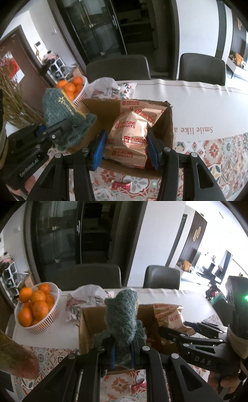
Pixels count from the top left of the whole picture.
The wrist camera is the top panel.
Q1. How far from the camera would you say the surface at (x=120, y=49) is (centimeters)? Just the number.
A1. 120.2

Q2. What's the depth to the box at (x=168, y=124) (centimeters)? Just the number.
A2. 18.3

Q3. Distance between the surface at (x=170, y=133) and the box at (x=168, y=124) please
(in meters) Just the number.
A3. 0.035

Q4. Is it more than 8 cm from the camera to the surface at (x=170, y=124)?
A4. Yes.

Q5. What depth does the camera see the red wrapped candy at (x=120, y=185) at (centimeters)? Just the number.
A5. 21.2

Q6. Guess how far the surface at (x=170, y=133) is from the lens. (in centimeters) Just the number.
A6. 15.0

